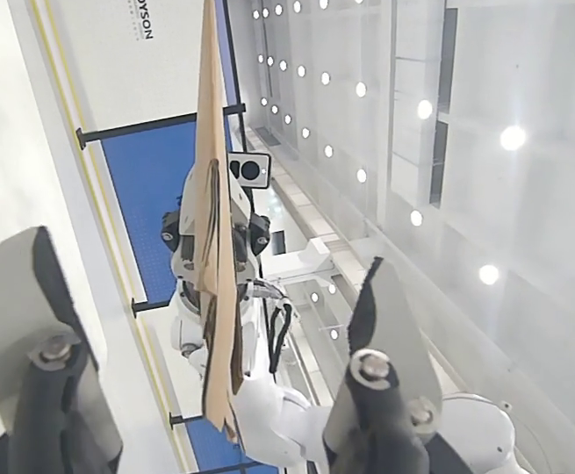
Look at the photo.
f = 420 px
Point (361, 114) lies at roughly 6.47m from the camera.
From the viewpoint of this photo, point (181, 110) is 2.78m away.
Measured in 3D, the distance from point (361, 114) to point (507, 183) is 2.62m.
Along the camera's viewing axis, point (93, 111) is 2.67m out.
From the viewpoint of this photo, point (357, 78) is 6.40m away.
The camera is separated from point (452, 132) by 4.97m.
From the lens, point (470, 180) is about 4.88m away.
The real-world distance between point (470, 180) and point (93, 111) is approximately 3.92m.
